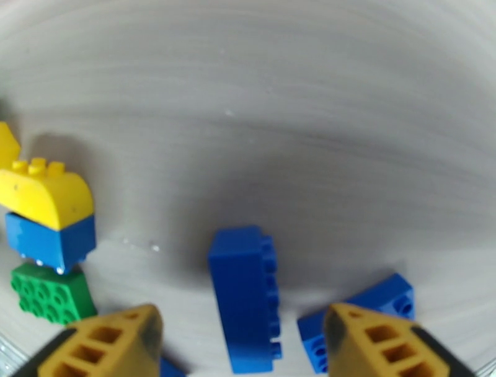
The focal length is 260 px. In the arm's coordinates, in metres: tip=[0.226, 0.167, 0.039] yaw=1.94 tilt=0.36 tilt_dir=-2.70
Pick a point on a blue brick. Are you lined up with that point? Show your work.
Blue brick: at (245, 279)
Going straight down, the gripper lands at: (251, 318)
Gap right in the image ≈ -0.001 m
Gap up in the image ≈ 0.019 m
Image right, in the arm's axes = (cos(yaw), sin(yaw)) = (cos(1.94), sin(1.94)) = (-0.361, 0.933)
Image up, in the arm's axes = (-sin(yaw), cos(yaw)) = (-0.933, -0.361)
Move = gap right · image right + gap up · image up = -0.001 · (-0.361, 0.933) + 0.019 · (-0.933, -0.361) = (-0.017, -0.008) m
New position = tip + move = (0.226, 0.167) + (-0.017, -0.008) = (0.209, 0.159) m
Length of the move = √((-0.017)² + (-0.008)²) = 0.019 m
Lined up (within 0.02 m)? 0.019 < 0.02, so yes
